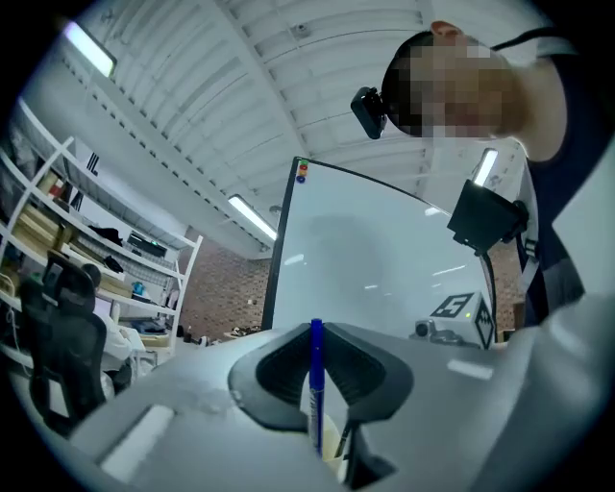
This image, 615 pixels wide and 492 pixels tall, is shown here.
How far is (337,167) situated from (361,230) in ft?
0.938

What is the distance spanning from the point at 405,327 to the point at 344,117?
1.705m

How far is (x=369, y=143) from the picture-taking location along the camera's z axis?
1.337 metres

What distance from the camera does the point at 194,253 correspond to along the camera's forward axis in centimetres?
148.9

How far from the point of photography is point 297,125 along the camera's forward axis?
48.26 inches

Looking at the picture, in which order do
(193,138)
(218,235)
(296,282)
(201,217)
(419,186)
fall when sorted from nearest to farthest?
(296,282), (193,138), (419,186), (201,217), (218,235)

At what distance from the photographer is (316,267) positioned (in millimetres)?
329

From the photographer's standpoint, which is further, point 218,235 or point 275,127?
point 218,235

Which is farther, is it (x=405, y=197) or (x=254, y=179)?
(x=254, y=179)

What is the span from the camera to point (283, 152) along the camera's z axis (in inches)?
58.45

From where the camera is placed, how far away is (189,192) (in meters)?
1.878

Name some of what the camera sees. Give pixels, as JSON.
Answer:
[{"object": "blue marker", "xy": [316, 385]}]

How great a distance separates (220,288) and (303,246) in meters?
3.781

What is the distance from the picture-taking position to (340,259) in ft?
1.158

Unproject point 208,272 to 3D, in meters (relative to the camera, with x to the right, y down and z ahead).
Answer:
(-2.924, 0.652, 3.554)

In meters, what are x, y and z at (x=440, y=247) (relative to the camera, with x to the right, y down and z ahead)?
(0.536, -0.008, 0.491)

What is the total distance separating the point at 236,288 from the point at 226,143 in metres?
2.882

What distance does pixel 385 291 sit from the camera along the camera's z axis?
13.69 inches
